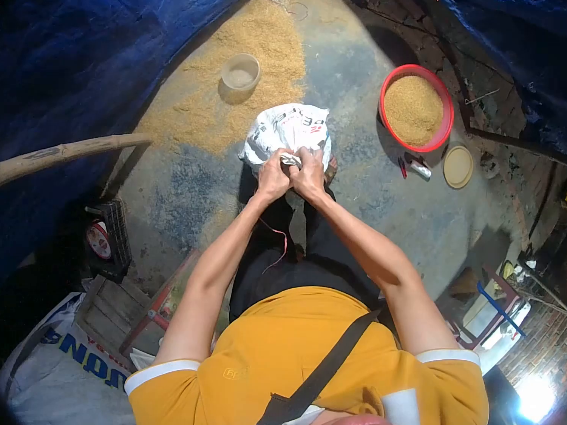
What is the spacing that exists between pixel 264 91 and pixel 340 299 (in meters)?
0.981

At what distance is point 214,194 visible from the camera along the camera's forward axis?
1195 mm

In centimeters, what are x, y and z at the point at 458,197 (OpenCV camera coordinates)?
(115.5, -9.5, 122.3)

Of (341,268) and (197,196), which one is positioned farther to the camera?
(197,196)

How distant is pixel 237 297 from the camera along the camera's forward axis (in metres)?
0.464

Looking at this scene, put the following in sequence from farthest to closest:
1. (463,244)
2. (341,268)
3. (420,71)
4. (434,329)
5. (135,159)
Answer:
(463,244) > (135,159) > (420,71) > (341,268) > (434,329)

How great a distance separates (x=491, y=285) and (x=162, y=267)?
272.8cm

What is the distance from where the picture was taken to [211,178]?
1168mm

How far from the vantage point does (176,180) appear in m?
1.170

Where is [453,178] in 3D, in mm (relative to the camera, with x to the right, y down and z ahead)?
(1065, -210, 1163)

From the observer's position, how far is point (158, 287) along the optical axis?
1364 mm

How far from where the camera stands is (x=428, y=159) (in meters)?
1.118

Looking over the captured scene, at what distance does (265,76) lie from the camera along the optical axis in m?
0.976

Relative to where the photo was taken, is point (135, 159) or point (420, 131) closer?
point (420, 131)

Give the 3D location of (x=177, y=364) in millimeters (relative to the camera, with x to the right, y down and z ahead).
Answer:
(-125, 174, 204)

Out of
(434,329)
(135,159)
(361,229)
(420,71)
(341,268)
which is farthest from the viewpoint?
(135,159)

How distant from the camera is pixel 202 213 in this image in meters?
1.235

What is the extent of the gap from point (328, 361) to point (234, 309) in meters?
0.271

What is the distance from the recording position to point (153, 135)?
42.15 inches

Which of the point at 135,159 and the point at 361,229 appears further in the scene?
the point at 135,159

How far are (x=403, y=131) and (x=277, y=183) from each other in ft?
2.870

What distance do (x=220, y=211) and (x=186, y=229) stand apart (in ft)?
0.856

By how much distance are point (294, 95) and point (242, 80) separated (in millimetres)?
264
